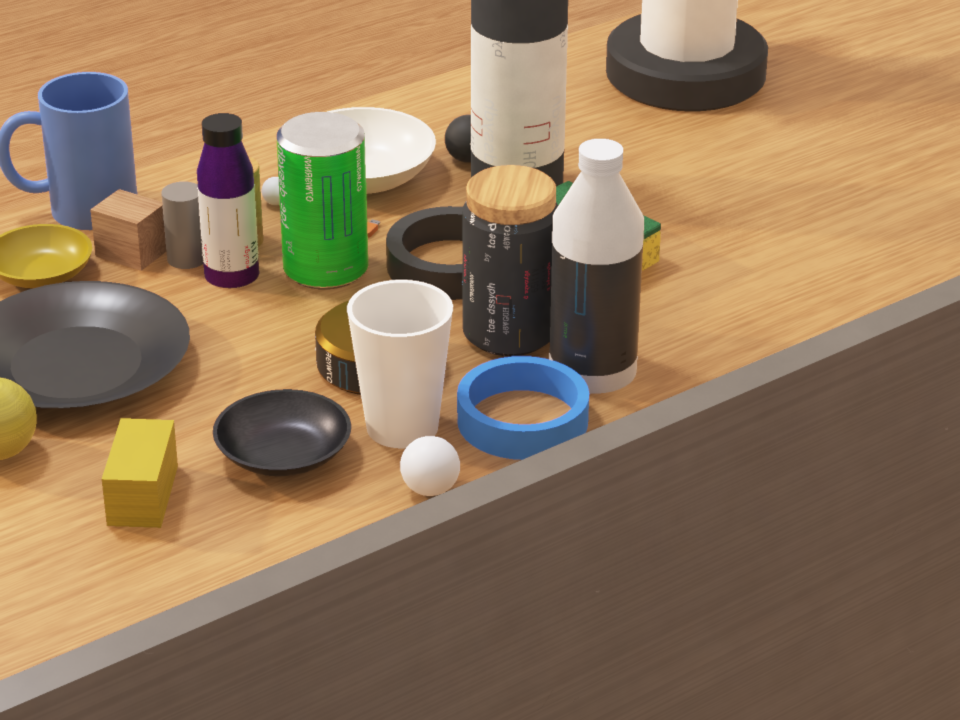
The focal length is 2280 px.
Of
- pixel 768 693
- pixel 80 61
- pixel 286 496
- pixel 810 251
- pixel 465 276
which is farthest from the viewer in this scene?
pixel 80 61

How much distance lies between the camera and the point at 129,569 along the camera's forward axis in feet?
4.784

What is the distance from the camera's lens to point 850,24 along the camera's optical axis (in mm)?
2132

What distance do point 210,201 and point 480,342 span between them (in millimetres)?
232

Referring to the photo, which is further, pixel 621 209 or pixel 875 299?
pixel 875 299

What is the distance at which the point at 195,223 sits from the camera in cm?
174.6

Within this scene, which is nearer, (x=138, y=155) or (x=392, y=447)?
(x=392, y=447)

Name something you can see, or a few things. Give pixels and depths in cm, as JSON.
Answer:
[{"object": "mug", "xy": [78, 144], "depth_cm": 176.9}, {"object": "bottle", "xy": [227, 204], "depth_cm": 170.0}]

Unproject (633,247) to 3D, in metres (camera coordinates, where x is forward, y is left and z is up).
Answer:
(1.569, -0.106, 0.078)

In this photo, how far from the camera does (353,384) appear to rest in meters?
1.614

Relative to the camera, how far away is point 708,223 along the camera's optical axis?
71.84 inches

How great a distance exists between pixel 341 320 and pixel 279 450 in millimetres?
126

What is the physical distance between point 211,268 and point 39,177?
2.119 metres

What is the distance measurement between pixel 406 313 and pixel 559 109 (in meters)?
0.310

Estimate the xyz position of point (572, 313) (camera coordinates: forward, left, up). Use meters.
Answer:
(1.593, -0.065, 0.033)

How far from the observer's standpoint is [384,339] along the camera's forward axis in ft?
4.947

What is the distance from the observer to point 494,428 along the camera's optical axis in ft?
5.083

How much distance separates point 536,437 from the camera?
154.9cm
